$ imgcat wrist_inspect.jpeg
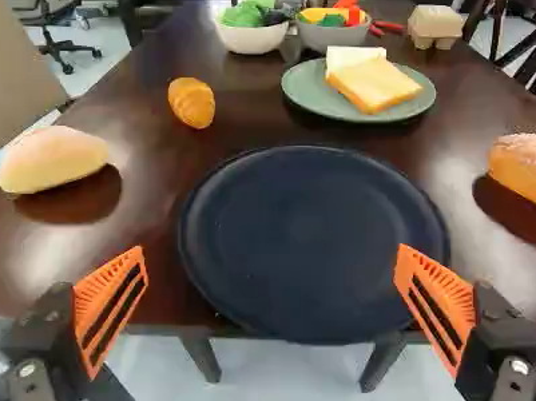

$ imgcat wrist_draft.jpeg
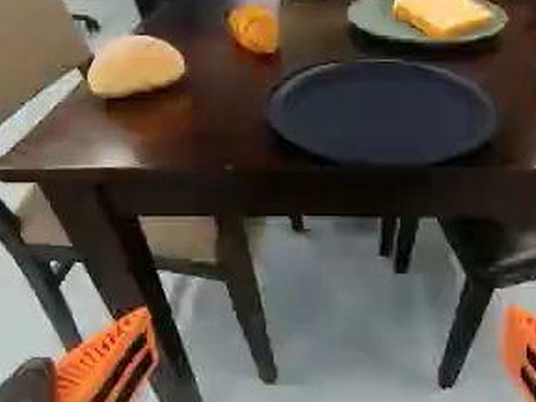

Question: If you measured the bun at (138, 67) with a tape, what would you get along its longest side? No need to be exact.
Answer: about 0.11 m

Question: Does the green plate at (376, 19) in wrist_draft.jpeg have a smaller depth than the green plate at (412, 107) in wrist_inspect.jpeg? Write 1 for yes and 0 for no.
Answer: 0

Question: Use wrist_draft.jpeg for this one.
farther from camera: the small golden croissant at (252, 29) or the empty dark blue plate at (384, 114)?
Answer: the small golden croissant

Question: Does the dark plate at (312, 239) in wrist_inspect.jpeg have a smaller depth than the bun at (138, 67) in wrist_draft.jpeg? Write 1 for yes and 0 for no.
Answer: 1

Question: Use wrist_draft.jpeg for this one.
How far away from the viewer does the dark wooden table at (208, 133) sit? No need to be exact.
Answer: about 0.47 m

